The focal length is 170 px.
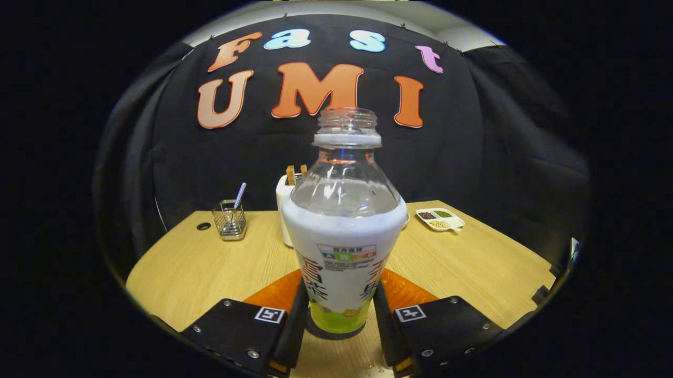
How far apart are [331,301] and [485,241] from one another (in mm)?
533

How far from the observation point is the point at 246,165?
0.555 meters

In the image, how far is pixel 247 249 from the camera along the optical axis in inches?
13.48

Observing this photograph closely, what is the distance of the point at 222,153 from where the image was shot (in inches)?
20.45

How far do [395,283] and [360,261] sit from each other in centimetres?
5.9

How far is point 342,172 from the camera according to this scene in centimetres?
7.4

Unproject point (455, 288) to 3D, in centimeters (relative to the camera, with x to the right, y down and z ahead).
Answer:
(21.8, 20.4, 22.7)

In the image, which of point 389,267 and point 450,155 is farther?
point 450,155

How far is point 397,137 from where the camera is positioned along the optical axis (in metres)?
0.645

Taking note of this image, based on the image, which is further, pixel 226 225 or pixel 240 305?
pixel 226 225

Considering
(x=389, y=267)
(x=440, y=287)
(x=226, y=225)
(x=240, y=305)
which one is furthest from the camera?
(x=226, y=225)

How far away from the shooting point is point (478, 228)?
0.452 metres

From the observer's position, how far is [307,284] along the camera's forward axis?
9.7 cm

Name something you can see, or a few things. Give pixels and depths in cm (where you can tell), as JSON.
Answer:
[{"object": "wire holder", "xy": [230, 219]}, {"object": "bench", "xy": [184, 268]}, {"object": "white container", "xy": [284, 202]}, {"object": "bottle", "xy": [343, 236], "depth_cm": 6.3}, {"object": "snack tray", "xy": [440, 219], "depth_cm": 50.1}]

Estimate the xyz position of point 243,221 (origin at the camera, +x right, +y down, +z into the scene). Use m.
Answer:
(-0.269, 0.083, 0.418)

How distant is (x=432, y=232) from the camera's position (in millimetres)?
446

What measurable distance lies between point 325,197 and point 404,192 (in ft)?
2.374

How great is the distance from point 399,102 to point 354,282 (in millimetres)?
764
